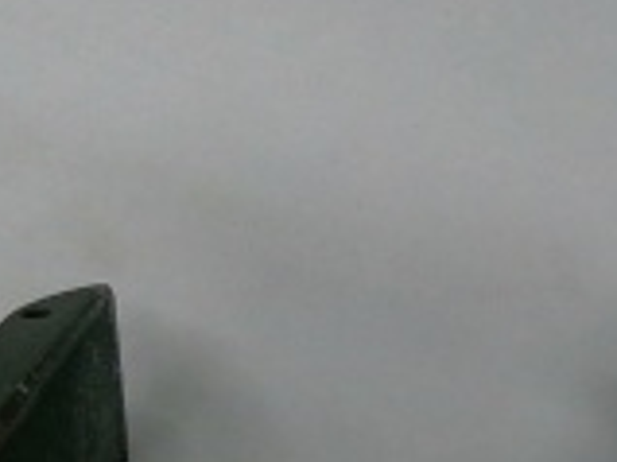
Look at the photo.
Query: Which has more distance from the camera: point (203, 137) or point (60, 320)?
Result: point (203, 137)
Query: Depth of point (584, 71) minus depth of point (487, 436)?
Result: ~4.1 cm
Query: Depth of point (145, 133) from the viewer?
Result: ~17.3 cm
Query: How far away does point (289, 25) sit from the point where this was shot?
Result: ~18.8 cm
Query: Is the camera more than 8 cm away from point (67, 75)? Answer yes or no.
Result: yes
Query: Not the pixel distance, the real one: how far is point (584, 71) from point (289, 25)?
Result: ~6.4 cm
